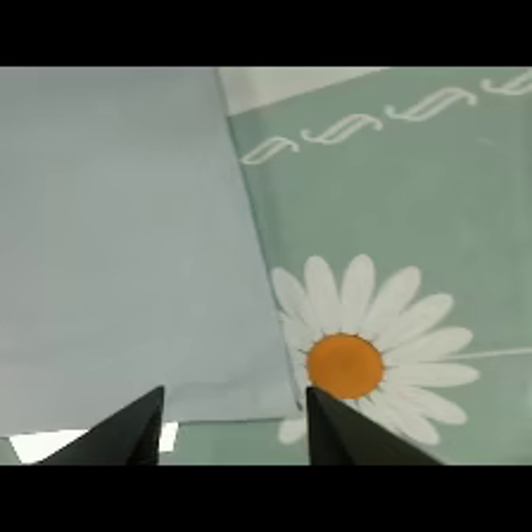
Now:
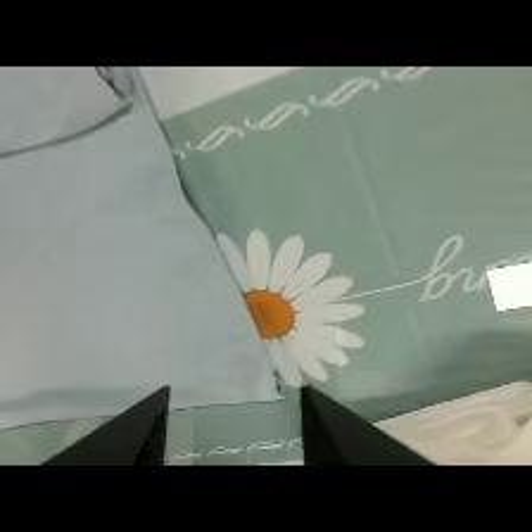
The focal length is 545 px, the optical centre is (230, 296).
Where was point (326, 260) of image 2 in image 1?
[441, 305]
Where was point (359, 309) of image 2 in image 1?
[472, 374]
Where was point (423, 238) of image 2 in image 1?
out of view
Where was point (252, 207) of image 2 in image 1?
[359, 225]
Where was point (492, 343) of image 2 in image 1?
out of view
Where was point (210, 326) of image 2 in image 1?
[274, 370]
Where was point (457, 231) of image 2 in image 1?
out of view
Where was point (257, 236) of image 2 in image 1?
[358, 263]
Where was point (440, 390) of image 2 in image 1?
out of view
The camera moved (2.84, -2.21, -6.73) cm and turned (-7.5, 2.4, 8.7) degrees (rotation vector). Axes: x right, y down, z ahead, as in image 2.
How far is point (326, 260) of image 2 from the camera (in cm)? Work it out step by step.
Match in image 1: (441, 305)
Lens distortion: small
Without the rotation = (441, 305) rotated by (7.5, -2.4, -8.7) degrees = (411, 204)
Shift in x = 411 - 326 = 85 px
Pixels from centre = 411 - 230 = 181 px
Depth = (focal length * move right - pixels from centre * move ahead) / shift = (545 * 2.84 - 181 * (-6.73)) / 85 = (1547.8 - (-1218.13)) / 85 = 2765.93 / 85 = 32.5 cm
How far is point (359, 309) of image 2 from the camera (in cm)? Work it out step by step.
Match in image 1: (472, 374)
Lens distortion: small
Without the rotation = (472, 374) rotated by (7.5, -2.4, -8.7) degrees = (447, 267)
Shift in x = 447 - 359 = 88 px
Pixels from centre = 447 - 230 = 217 px
Depth = (focal length * move right - pixels from centre * move ahead) / shift = (545 * 2.84 - 217 * (-6.73)) / 88 = (1547.8 - (-1460.41)) / 88 = 3008.21 / 88 = 34.2 cm
